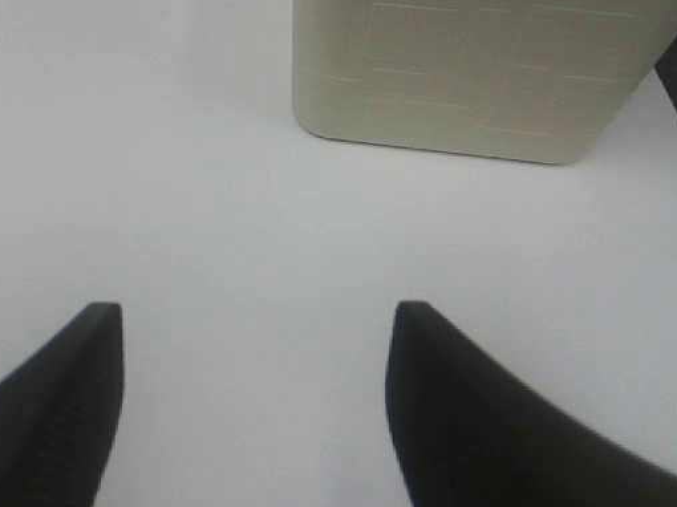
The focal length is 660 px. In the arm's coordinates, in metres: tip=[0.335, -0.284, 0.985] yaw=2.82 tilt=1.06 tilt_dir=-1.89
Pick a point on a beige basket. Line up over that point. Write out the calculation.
Beige basket: pixel (454, 31)
Spot straight below the gripper: below the image
Error right in the image ≈ 0.117 m
Error up in the image ≈ 0.252 m
Image right, in the arm's axes = (cos(yaw), sin(yaw)) = (cos(2.82), sin(2.82)) = (-0.949, 0.316)
Image up, in the arm's axes = (-sin(yaw), cos(yaw)) = (-0.316, -0.949)
Move = error right · image right + error up · image up = 0.117 · (-0.949, 0.316) + 0.252 · (-0.316, -0.949) = (-0.191, -0.202) m
New position = tip + move = (0.335, -0.284) + (-0.191, -0.202) = (0.144, -0.486) m
Length of the move = √((-0.191)² + (-0.202)²) = 0.278 m
Lined up already (within 0.02 m)? 0.278 ≥ 0.02, so no
